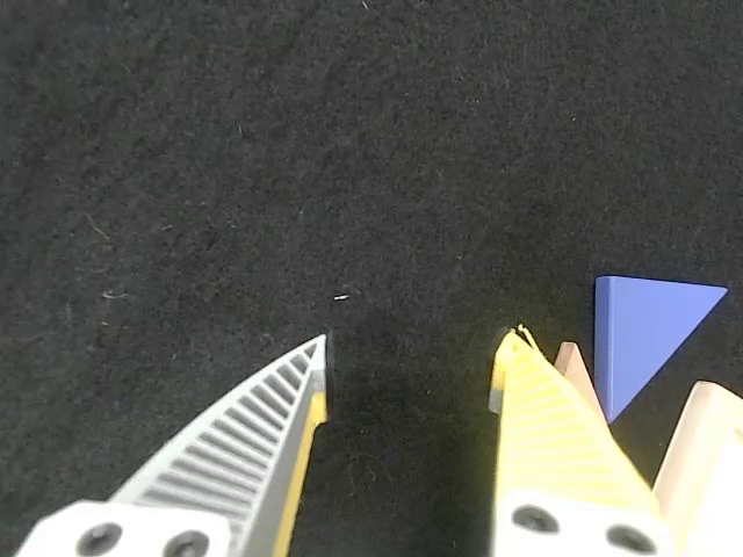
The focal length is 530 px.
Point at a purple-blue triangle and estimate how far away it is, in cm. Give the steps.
Pixel: (644, 319)
Opposite edges: (594, 291), (670, 358)
Size in pixels = √((670 − 594)² + (358 − 291)²) = 101 px
Actual size ≈ 3.3 cm
Distance = focal length × actual size / size in pixels = 530 × 3.3 / 101 = 17.3 cm
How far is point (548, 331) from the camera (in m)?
0.172
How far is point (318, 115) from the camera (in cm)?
16.1
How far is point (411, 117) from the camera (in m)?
0.168
